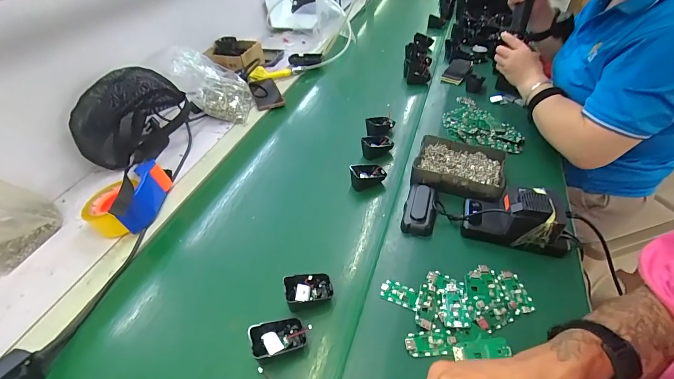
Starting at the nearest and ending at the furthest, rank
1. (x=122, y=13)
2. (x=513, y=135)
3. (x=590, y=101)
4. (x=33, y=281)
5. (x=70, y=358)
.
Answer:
1. (x=70, y=358)
2. (x=33, y=281)
3. (x=590, y=101)
4. (x=513, y=135)
5. (x=122, y=13)

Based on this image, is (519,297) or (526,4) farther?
(526,4)

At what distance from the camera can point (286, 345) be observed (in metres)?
0.43

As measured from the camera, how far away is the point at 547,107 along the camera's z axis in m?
0.68

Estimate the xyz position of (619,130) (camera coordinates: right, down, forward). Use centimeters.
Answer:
(49.4, -10.4, 58.6)

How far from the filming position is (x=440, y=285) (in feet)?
1.59

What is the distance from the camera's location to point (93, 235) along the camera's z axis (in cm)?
61.4

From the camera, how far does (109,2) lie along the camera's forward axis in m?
1.25

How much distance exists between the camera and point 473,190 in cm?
60.3

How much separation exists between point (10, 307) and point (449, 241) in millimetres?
707

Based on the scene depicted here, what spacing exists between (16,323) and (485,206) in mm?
756

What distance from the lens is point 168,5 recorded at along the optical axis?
4.189 ft

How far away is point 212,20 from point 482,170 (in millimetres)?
1197

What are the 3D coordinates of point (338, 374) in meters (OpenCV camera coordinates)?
(0.002, 0.230, 0.416)

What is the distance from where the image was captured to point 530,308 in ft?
1.51

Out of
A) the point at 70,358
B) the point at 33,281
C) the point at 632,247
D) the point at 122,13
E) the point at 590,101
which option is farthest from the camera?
the point at 122,13

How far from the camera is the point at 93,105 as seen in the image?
0.71 meters

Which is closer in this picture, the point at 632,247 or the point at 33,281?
the point at 33,281

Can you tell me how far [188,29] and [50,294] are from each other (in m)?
1.18

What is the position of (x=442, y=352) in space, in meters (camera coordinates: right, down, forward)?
(0.134, 0.206, 0.422)

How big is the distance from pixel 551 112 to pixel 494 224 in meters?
0.31

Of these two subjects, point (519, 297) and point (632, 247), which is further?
point (632, 247)

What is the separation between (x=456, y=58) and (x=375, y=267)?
779mm
